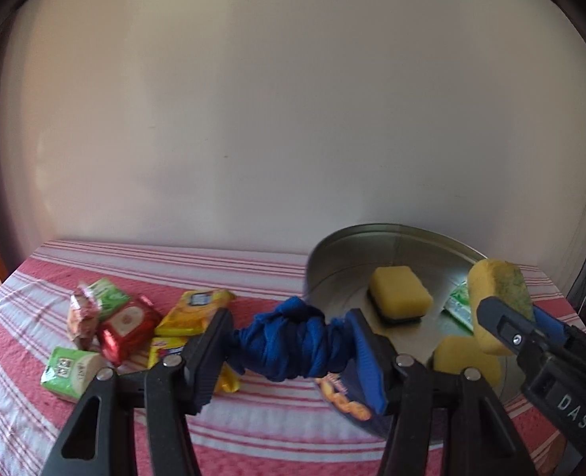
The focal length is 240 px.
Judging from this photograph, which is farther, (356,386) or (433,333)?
(433,333)

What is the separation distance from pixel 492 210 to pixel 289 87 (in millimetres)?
379

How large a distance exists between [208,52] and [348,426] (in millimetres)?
421

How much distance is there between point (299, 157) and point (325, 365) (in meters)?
0.26

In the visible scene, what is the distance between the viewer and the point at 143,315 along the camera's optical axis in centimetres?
19.2

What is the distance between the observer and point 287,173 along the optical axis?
1.017 ft

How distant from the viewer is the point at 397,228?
0.31 m

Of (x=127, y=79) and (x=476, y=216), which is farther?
(x=476, y=216)

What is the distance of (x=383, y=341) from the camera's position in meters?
0.09

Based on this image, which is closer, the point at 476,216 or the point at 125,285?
the point at 125,285

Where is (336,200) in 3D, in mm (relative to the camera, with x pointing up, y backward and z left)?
(52, -324, -59)

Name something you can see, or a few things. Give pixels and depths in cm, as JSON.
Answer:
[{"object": "bunched blue cloth", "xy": [291, 340], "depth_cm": 9.3}, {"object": "plain pale wall", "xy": [275, 120], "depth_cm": 27.8}]

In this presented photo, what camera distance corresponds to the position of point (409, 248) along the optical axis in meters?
0.32

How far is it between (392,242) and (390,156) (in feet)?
0.39

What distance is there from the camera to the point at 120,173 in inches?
12.10

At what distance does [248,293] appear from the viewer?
0.896ft

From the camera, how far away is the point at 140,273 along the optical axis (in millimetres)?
287

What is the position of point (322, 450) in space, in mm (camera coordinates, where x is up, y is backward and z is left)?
(-150, -122, -22)
